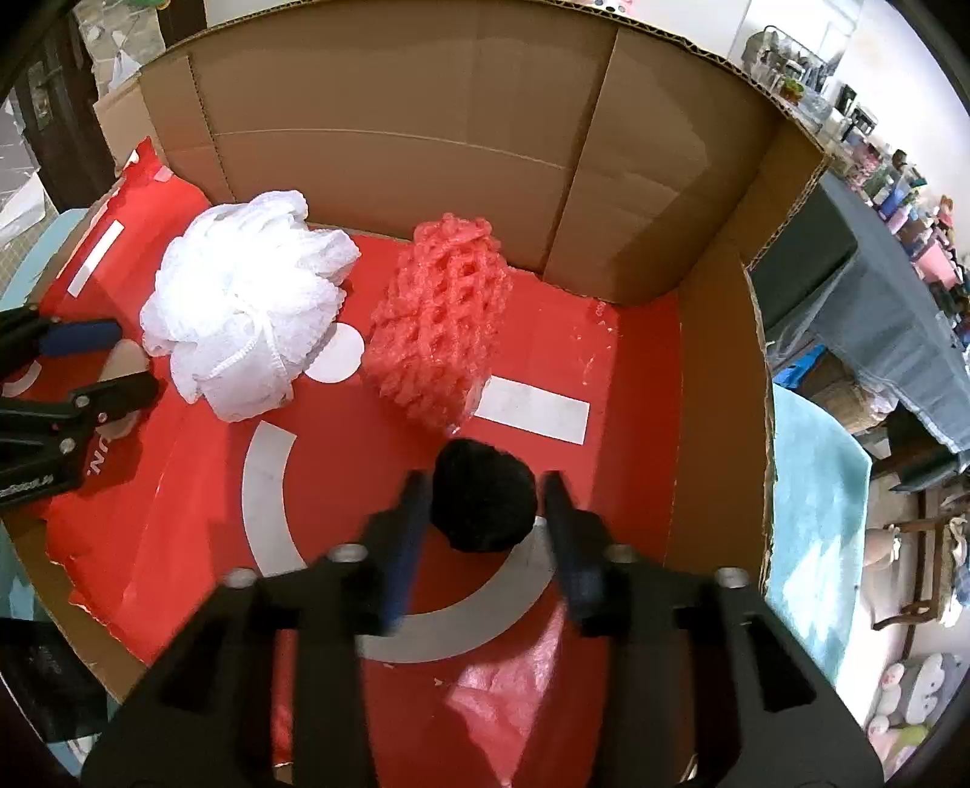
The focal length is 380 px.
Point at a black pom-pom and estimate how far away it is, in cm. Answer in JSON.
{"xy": [483, 499], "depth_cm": 11.3}
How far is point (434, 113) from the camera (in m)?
0.123
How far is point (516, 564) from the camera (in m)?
0.132
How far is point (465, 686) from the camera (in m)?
0.107
